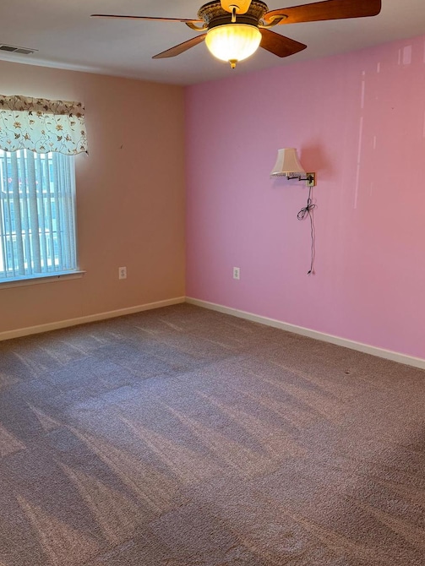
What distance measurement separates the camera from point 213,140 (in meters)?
4.75

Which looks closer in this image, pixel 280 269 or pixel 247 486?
pixel 247 486

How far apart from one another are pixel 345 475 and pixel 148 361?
5.87ft

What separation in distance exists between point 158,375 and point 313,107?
247 cm

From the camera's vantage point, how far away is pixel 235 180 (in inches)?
181

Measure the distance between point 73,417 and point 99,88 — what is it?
299cm

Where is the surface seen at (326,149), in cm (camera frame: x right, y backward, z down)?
(93, -384, -109)

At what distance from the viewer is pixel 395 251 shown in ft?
11.6

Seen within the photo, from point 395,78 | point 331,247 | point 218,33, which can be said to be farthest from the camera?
point 331,247

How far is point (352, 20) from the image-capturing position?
9.23ft

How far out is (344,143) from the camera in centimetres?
371

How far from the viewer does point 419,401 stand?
3024 millimetres

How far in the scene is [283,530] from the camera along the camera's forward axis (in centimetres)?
195

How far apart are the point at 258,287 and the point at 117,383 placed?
1826 millimetres

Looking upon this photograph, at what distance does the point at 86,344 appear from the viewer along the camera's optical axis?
13.2 ft

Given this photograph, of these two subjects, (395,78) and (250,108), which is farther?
(250,108)

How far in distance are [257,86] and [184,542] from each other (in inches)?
145

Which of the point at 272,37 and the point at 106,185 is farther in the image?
the point at 106,185

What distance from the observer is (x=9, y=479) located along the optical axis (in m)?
2.24

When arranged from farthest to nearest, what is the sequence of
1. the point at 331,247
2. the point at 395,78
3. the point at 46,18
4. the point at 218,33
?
the point at 331,247
the point at 395,78
the point at 46,18
the point at 218,33

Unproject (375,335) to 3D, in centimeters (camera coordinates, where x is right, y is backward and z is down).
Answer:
(127, -377, 41)

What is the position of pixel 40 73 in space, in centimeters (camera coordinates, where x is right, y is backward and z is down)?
(-146, -392, -178)

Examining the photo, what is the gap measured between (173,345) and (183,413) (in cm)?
119
